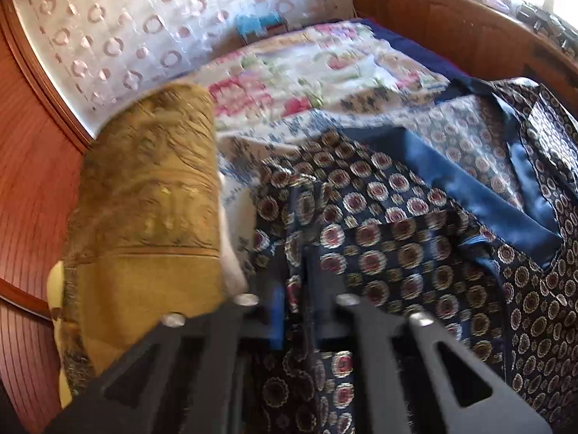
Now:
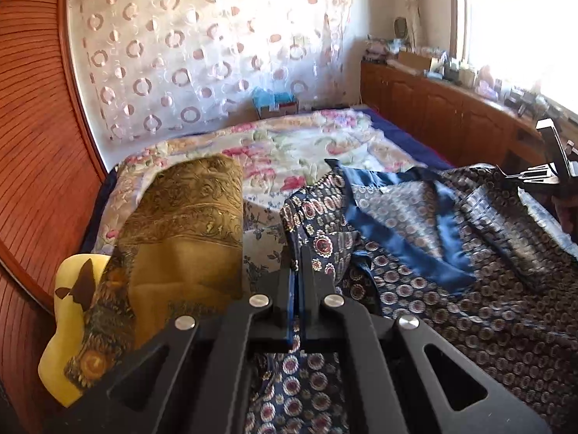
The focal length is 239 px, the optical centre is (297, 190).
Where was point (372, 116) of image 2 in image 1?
[371, 26]
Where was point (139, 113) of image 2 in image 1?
[116, 74]
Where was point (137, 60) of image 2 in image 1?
[102, 23]
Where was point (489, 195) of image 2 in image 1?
[547, 118]
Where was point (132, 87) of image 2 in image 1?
[102, 51]
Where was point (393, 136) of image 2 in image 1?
[398, 45]
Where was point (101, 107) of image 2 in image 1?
[75, 82]
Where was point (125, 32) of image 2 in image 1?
[82, 1]
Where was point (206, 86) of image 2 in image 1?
[183, 26]
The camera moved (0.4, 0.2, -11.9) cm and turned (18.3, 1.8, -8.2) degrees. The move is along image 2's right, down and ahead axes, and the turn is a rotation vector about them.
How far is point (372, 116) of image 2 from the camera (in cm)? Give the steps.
Same point in image 1: (371, 26)
Lens distortion: too large to triangulate
Depth by eye: about 130.6 cm
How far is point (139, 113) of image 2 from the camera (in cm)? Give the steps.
Same point in image 1: (116, 74)
Lens distortion: too large to triangulate
Depth by eye: about 147.6 cm
